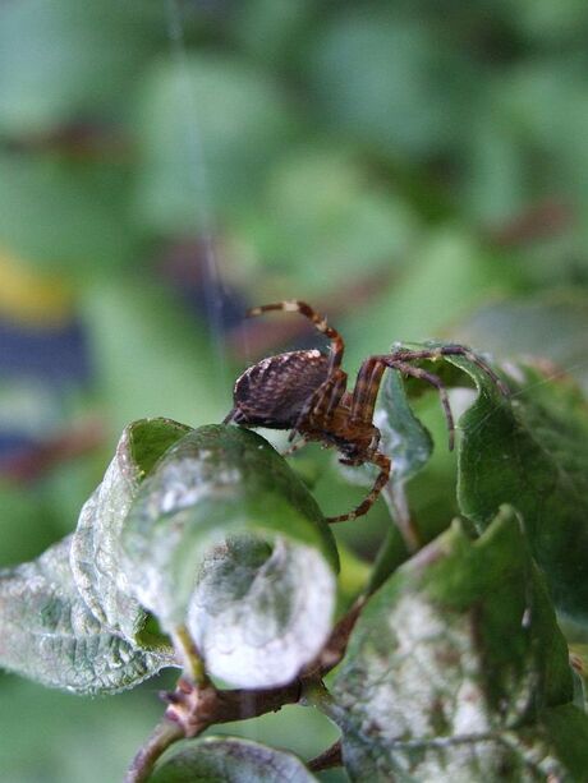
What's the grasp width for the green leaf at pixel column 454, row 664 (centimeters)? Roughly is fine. It's about 2 cm across.
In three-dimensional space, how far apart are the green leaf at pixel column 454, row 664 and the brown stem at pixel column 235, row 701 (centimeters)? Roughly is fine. Somewhere around 2 cm.
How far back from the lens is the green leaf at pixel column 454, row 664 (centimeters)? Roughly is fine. Maybe 13 cm.
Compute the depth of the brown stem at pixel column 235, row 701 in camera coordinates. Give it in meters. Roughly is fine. Roughly 0.14 m from the viewpoint.
